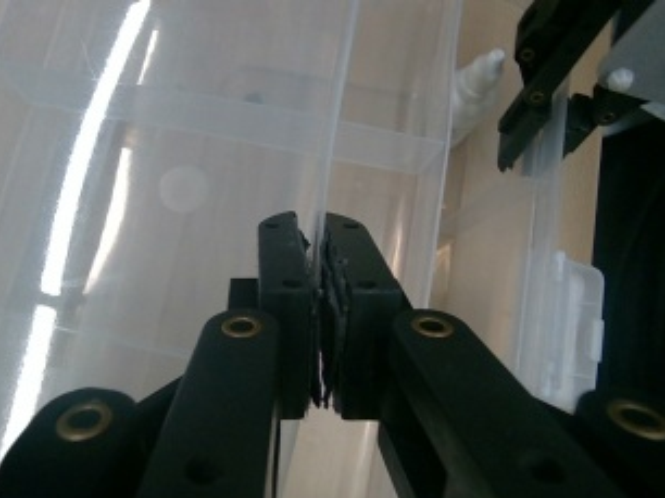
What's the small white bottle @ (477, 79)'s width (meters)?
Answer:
The small white bottle @ (477, 79): about 0.022 meters.
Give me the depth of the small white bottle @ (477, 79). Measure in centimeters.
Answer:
The small white bottle @ (477, 79) sits about 24.4 centimeters away.
